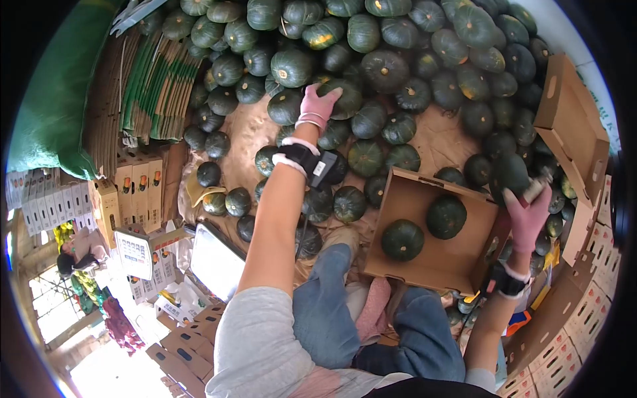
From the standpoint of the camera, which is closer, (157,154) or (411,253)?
(411,253)

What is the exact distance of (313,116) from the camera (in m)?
0.351

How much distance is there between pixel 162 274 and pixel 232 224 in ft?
2.151

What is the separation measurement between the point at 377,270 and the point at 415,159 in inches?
11.04

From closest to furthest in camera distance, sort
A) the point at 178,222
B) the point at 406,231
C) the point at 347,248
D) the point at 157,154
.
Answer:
the point at 406,231, the point at 347,248, the point at 157,154, the point at 178,222

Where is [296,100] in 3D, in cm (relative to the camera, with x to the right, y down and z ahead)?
(-4.2, -23.7, 43.3)

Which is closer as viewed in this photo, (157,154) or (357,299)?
(357,299)

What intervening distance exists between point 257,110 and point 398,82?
425 mm

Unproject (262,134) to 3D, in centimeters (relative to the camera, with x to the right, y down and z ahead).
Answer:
(-16.1, -20.6, 58.9)

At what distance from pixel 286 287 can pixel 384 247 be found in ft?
0.967

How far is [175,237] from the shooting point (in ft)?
2.143

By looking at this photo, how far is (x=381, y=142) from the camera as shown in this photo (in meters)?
0.481

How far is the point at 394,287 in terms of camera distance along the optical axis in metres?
0.564

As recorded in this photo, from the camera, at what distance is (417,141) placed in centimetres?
47.0

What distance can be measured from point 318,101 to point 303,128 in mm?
69

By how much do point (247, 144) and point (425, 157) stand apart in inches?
20.89

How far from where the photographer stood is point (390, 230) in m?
0.435

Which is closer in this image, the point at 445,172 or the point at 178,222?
the point at 445,172

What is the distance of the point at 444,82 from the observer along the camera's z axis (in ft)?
1.160

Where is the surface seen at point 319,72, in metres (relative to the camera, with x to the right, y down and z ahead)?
(0.014, -0.330, 0.447)

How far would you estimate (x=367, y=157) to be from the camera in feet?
1.560

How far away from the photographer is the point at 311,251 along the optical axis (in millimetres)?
573

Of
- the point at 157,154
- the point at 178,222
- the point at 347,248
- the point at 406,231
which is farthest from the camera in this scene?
the point at 178,222
